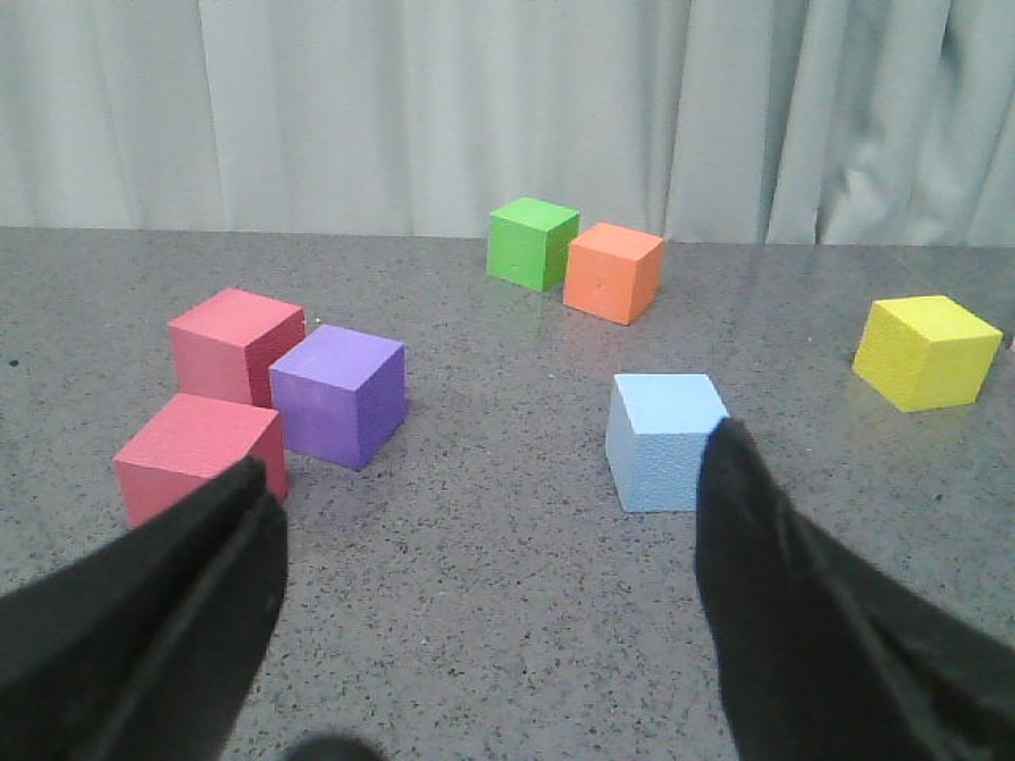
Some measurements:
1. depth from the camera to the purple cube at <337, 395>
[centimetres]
45 centimetres
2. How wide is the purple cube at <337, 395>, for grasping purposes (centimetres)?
9 centimetres
